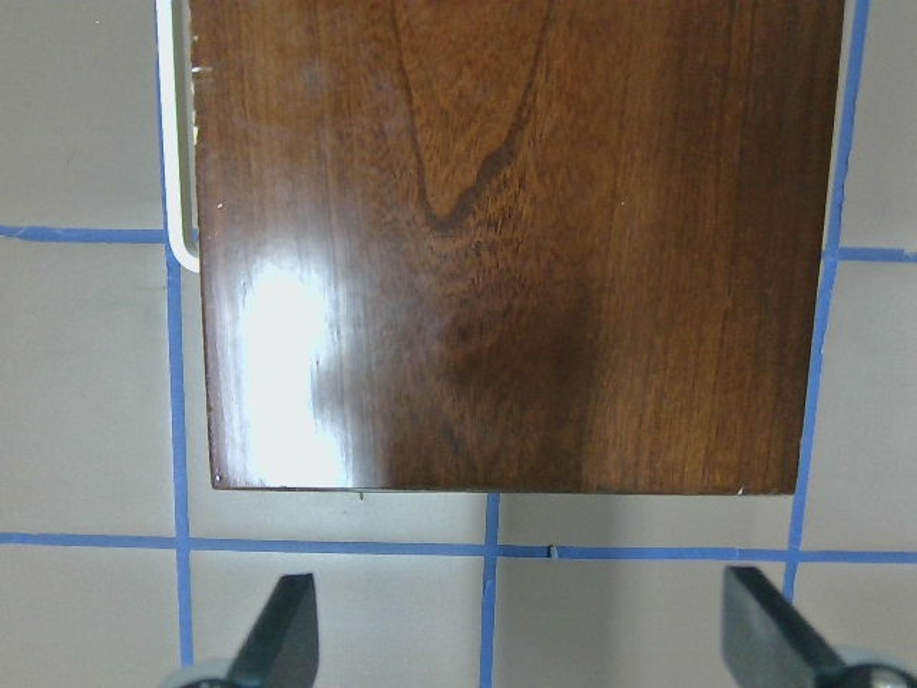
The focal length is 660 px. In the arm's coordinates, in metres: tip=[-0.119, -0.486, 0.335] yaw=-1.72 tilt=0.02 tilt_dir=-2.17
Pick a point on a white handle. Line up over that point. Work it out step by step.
White handle: pixel (174, 118)
Going straight down, the gripper lands at: (487, 441)
Gap right in the image ≈ -0.145 m
Gap up in the image ≈ 0.150 m
Image right, in the arm's axes = (cos(yaw), sin(yaw)) = (cos(-1.72), sin(-1.72)) = (-0.149, -0.989)
Image up, in the arm's axes = (-sin(yaw), cos(yaw)) = (0.989, -0.149)
Move = gap right × image right + gap up × image up = -0.145 × (-0.149, -0.989) + 0.150 × (0.989, -0.149) = (0.170, 0.121) m
Goal = tip + move = (-0.119, -0.486) + (0.170, 0.121) = (0.051, -0.365) m
Distance to move = √(0.170² + 0.121²) = 0.209 m
Already lined up (within 0.02 m)? 0.209 ≥ 0.02, so no
